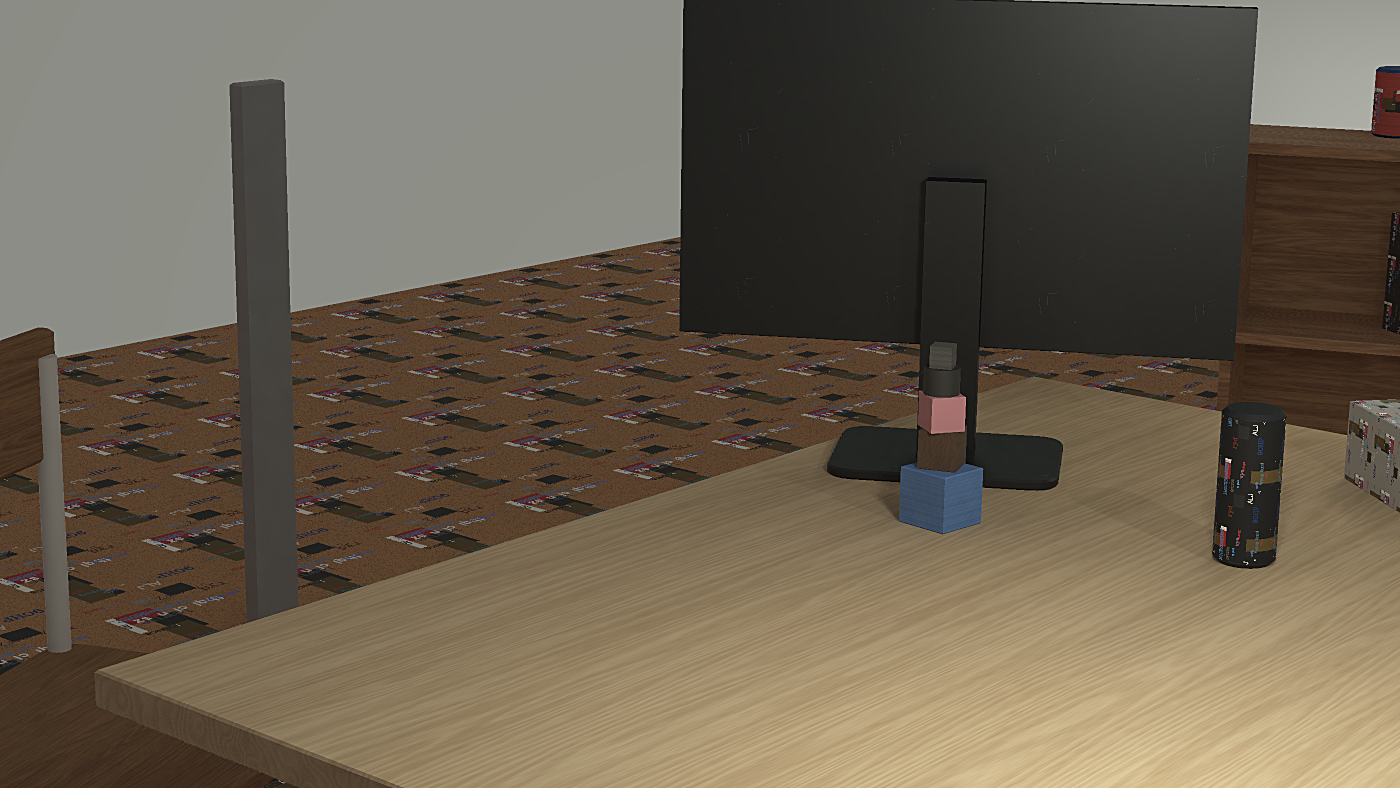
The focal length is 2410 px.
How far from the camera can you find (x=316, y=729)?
65.06 inches

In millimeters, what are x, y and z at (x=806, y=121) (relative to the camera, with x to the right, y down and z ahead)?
(101, -259, 2291)

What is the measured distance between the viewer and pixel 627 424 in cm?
578.5

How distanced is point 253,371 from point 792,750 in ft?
8.811

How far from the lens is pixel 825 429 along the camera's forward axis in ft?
18.916

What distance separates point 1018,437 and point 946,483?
0.319 meters

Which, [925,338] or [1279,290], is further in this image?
[1279,290]

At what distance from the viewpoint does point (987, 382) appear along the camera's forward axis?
246.41 inches

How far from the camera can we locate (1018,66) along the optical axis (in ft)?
7.358

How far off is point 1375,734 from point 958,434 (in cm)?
54.3

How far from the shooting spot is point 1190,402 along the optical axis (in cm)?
608.0

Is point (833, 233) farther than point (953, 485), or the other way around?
point (833, 233)

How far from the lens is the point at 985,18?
88.11 inches

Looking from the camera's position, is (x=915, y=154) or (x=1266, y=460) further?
(x=915, y=154)

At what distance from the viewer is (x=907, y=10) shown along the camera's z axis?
2.249 meters

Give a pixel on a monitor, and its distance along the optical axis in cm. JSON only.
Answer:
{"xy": [966, 187], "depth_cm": 225.1}

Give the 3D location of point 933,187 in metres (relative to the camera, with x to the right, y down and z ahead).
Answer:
(0.219, -0.194, 2.257)

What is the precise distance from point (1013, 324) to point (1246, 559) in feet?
1.243
